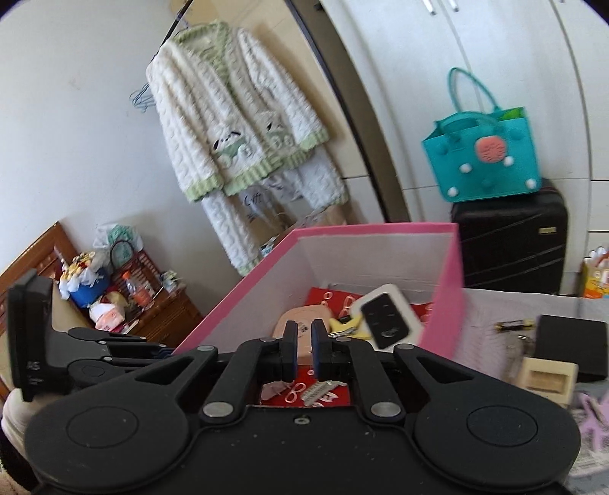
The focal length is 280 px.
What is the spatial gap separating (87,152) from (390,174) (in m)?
1.46

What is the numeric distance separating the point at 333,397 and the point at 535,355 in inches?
7.62

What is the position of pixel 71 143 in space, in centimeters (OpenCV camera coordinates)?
(-113.0, -59.7, 95.2)

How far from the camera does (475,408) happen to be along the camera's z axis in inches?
2.02

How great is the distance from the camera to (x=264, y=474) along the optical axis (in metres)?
0.04

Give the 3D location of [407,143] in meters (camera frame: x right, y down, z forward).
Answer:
(0.350, -0.400, 0.829)

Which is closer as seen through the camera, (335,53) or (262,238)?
(335,53)

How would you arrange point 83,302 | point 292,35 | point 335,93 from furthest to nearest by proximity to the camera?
point 83,302 > point 292,35 > point 335,93

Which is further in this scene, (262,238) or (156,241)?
(262,238)

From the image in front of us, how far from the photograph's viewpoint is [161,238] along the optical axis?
1348 mm

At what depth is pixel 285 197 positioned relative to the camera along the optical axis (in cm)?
144.7

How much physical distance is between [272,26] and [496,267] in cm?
120.8

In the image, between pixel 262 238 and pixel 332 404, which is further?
pixel 262 238

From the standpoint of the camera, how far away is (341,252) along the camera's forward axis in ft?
1.09

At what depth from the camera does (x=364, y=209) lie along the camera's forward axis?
4.133 feet

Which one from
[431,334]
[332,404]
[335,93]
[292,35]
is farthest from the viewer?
[292,35]

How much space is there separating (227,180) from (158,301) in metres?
0.56

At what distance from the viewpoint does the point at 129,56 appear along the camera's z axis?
102.1 centimetres

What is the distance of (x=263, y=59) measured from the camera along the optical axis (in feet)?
2.74

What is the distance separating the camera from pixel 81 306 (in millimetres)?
957

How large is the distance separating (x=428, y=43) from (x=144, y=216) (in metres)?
1.42

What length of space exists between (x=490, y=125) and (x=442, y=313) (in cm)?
59.6

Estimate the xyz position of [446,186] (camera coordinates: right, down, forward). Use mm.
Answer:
(391, -213, 672)
